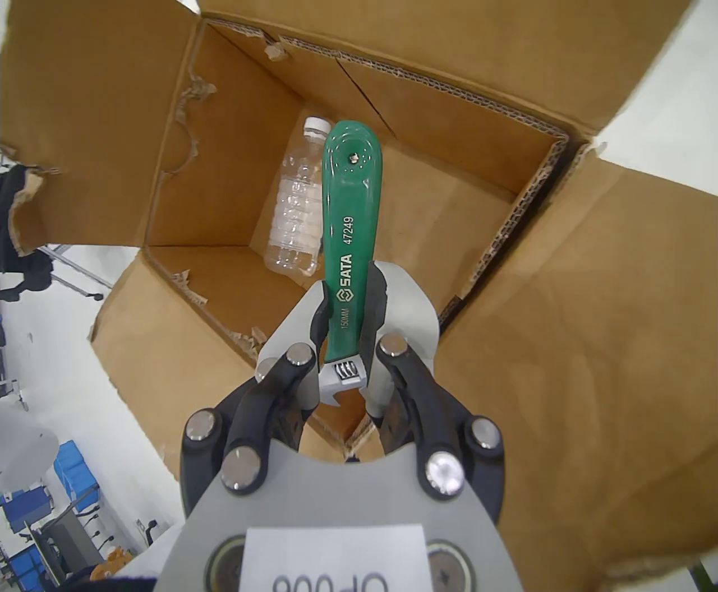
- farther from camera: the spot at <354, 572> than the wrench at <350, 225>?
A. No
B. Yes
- A
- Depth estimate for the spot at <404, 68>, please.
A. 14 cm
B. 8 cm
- A
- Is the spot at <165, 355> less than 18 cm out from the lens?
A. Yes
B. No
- B
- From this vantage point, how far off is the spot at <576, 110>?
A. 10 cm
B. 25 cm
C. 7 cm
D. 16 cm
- A
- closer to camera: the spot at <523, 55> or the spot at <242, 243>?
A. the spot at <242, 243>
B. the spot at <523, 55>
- B
